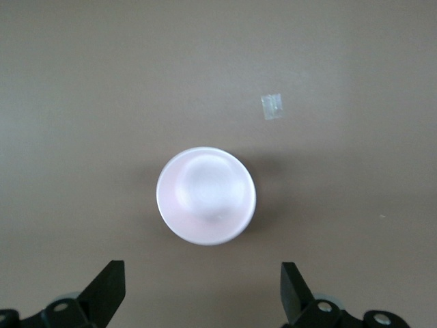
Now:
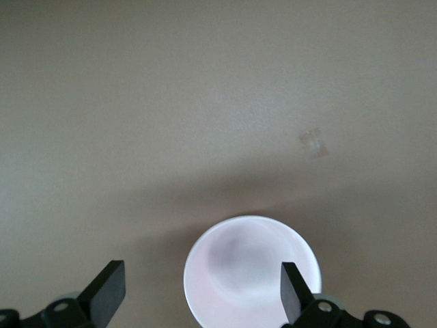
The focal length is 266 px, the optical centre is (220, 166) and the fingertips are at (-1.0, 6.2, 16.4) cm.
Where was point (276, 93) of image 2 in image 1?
[250, 60]
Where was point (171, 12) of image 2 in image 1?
out of view
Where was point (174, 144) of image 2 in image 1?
[165, 89]
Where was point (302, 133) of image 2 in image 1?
[265, 96]
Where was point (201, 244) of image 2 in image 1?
[172, 165]
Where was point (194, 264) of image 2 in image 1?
[165, 180]
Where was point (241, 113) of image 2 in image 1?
[220, 72]
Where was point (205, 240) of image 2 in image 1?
[175, 162]
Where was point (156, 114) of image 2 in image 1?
[154, 63]
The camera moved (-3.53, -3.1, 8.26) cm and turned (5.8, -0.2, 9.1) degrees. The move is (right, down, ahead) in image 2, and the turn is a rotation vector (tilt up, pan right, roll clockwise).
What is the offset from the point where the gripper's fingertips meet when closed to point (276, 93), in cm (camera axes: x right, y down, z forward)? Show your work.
In image 1: (250, 60)
Lens distortion: small
Without the rotation = (250, 60) rotated by (-5.8, 0.2, -9.1) degrees = (235, 87)
Shift in x = 235 − 276 = -41 px
Pixels from centre = 235 − 220 = 15 px
Depth = (focal length × move right − pixels from centre × move ahead) / shift = (266 × (-3.53) − 15 × 8.26) / (-41) = (-938.98 − 123.9) / (-41) = -1062.88 / (-41) = 25.9 cm
Right of the camera = (x − centre x) × depth / focal length = (276 − 220) × 25.9 / 266 = 5.5 cm
Down from the camera = (y − centre y) × depth / focal length = (93 − 166) × 25.9 / 266 = -7.1 cm
Offset = (right, down, depth) − fingertips = (5.5, -7.1, 25.9) − (-1.0, 6.2, 16.4) = (6.5, -13.3, 9.5) cm
Between the fingers? no
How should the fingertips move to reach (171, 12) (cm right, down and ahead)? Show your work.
In image 1: out of view, so can't triangulate
Depth by eye ≈ 26.2 cm
Right of the camera ≈ -4.9 cm
Down from the camera ≈ -15.4 cm
Offset = (right, down, depth) − fingertips = (-4.9, -15.4, 26.2) − (-1.0, 6.2, 16.4) = (-3.9, -21.6, 9.8) cm
Between the fingers? no
